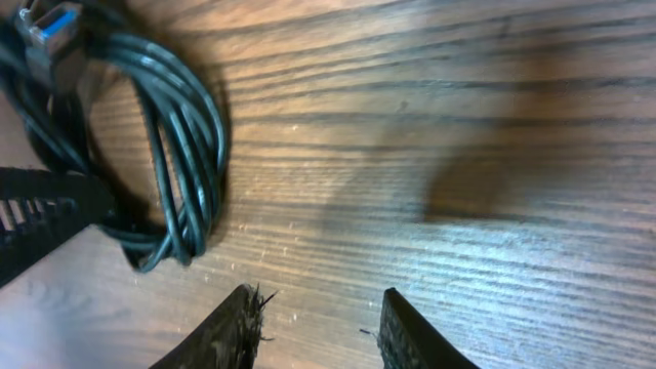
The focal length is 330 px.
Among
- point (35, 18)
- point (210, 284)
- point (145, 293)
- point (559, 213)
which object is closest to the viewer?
point (559, 213)

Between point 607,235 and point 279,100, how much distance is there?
10.6 cm

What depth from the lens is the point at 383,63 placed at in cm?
9.8

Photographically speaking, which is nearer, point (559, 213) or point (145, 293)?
point (559, 213)

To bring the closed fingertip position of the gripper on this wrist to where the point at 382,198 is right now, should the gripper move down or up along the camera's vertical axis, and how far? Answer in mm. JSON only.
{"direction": "up", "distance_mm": 30}

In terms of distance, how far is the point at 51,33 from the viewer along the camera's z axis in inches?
4.66

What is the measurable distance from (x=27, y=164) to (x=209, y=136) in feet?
0.568

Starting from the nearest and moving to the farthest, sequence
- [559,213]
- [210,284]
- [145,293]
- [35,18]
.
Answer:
[559,213]
[35,18]
[210,284]
[145,293]

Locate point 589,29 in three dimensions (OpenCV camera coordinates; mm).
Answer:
(61, -35, 76)

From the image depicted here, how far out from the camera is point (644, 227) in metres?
0.085

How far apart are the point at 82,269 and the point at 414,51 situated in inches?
10.67

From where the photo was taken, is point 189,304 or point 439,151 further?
point 189,304

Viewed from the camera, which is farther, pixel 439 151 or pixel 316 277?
pixel 316 277

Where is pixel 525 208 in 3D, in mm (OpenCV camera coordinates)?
(58, 7, 96)

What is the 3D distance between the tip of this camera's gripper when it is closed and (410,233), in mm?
40

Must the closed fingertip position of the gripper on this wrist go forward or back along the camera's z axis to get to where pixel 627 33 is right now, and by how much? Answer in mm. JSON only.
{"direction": "back", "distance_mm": 21}

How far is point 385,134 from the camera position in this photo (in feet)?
0.347

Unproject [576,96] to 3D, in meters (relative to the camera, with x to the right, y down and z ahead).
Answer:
(0.062, -0.021, 0.081)

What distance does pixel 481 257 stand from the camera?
0.107 metres

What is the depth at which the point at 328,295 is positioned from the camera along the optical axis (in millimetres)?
143

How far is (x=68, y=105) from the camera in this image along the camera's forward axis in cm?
17.0

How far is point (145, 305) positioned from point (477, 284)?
21.0cm

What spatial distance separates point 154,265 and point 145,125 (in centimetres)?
7.5

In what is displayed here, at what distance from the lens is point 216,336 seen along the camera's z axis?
0.064 metres

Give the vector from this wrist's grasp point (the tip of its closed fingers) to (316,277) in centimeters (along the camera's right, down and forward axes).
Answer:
(-0.4, 0.5, 4.8)

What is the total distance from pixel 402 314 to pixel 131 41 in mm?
134

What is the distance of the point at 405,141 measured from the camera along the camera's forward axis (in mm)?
104
